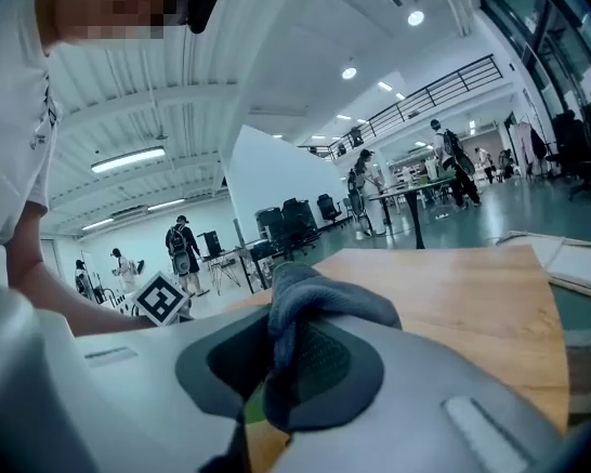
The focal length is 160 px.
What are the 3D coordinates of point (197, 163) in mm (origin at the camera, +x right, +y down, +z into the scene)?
(-2132, -1560, 3006)

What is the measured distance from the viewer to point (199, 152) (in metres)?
2.883

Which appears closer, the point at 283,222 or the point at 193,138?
the point at 193,138

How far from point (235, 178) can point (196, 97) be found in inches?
80.92

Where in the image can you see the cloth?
[312, 304]

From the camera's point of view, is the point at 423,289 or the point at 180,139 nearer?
the point at 423,289

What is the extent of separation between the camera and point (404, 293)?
1.556ft

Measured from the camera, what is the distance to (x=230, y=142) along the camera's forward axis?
2.560 meters

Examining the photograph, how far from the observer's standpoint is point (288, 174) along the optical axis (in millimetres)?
4345

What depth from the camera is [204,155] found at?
120.62 inches

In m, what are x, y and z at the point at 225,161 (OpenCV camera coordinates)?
(-1.488, -1.586, 3.096)

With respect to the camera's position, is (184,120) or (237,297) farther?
(237,297)

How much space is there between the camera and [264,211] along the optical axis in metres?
3.387

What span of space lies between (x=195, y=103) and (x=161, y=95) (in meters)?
0.557

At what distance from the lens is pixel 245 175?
350.4 centimetres

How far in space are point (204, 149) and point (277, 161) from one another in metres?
1.944

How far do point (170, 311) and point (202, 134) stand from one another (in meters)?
3.268

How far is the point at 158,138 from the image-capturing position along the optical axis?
1.488 m
